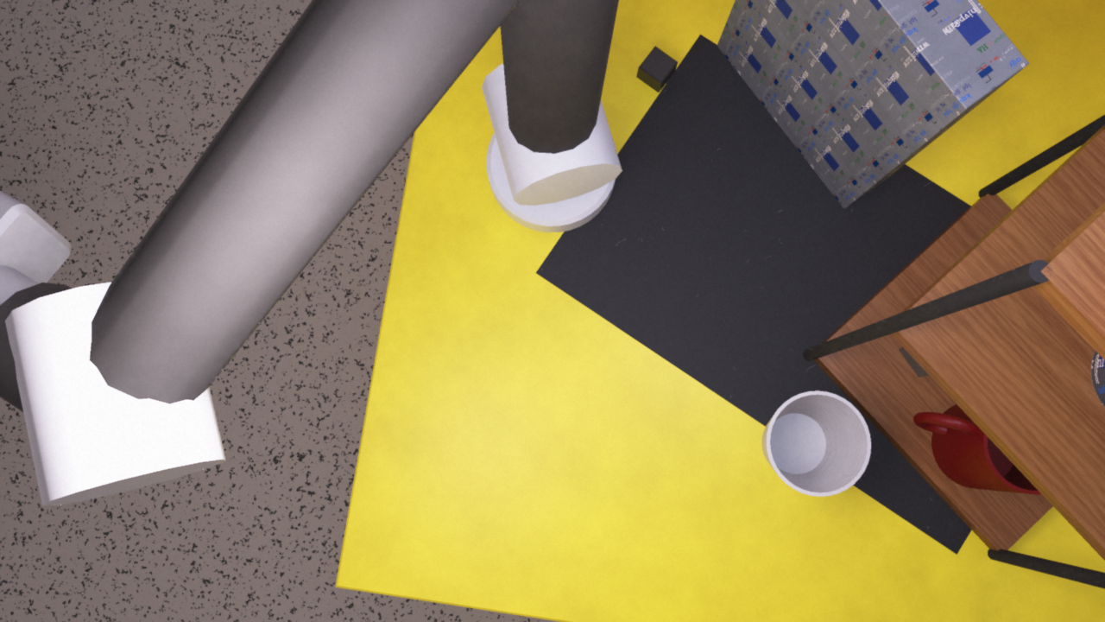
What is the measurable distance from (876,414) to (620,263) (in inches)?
10.67

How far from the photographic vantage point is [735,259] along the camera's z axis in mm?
915

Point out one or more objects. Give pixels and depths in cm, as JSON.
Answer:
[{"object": "cup", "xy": [817, 443], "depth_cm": 88.7}, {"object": "box", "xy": [867, 77], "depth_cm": 73.4}]

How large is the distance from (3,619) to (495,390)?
1.222m

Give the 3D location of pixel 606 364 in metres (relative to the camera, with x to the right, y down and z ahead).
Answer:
(0.050, 0.050, 0.902)

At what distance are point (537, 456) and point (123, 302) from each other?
18.87 inches

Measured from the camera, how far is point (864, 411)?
88.8 centimetres

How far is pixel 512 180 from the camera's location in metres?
0.784

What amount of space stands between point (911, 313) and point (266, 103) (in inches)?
16.59

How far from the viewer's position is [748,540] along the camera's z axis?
880mm

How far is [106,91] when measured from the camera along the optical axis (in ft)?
5.770

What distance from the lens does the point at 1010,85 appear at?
93.8 centimetres

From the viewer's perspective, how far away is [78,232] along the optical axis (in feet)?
5.651

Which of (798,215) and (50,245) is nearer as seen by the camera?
(50,245)

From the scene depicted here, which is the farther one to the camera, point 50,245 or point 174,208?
point 50,245

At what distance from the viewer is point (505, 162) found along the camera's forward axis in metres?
0.791

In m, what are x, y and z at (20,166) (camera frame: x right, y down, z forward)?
(-0.957, -0.260, 1.740)
